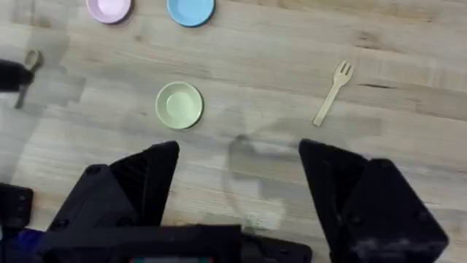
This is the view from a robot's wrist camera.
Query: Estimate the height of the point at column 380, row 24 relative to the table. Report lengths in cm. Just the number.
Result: 0.0
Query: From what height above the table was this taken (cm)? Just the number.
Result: 44.6
